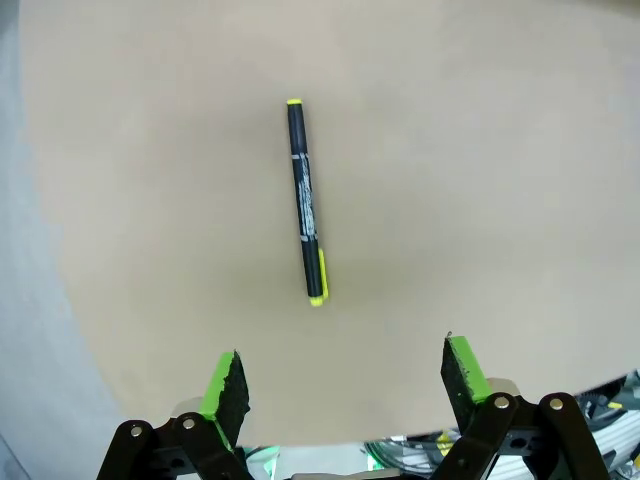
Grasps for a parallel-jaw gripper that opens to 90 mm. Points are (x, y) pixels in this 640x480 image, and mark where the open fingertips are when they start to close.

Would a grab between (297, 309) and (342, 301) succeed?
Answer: No

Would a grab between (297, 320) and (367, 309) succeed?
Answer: No

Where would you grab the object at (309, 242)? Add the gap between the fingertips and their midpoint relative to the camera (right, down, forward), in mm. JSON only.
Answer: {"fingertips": [[281, 208], [332, 202]], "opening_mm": 33, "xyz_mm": [-8, -24, 233]}

